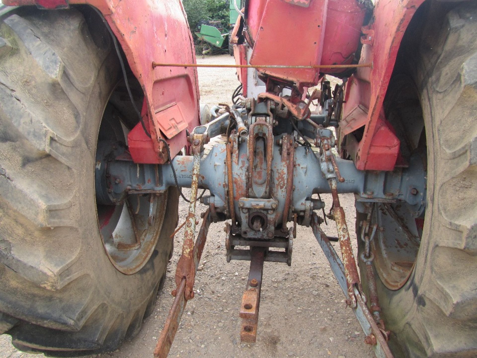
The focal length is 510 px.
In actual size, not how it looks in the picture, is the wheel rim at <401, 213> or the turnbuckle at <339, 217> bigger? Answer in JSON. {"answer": "wheel rim"}
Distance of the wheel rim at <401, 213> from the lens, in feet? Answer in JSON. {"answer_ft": 7.4}
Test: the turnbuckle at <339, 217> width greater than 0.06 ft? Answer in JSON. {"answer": true}
